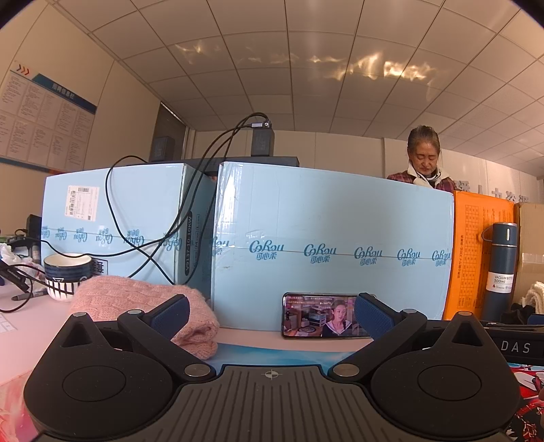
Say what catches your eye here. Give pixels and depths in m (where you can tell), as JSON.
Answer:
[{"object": "folded pink knit garment", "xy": [146, 306]}, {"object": "mug", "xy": [66, 275], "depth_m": 0.353}]

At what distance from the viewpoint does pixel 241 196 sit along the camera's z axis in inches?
15.84

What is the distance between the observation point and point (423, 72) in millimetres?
1917

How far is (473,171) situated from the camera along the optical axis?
11.829ft

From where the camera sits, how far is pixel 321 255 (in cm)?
41.1

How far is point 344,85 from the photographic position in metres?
2.544

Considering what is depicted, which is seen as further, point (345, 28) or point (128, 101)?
point (128, 101)

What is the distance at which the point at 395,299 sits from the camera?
0.421 meters

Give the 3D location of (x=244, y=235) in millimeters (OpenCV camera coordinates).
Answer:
(-45, 2, 403)

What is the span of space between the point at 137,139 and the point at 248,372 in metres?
3.379

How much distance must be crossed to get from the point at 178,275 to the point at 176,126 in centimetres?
400.9

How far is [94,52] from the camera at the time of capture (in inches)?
61.24

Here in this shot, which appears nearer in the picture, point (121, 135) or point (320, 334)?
point (320, 334)

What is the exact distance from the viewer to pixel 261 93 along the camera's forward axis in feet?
9.657

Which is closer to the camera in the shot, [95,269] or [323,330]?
[323,330]

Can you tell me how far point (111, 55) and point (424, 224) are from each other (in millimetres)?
3128

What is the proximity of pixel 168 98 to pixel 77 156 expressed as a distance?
69.38 inches

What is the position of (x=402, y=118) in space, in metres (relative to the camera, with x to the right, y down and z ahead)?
(1.865, -1.682, 3.052)
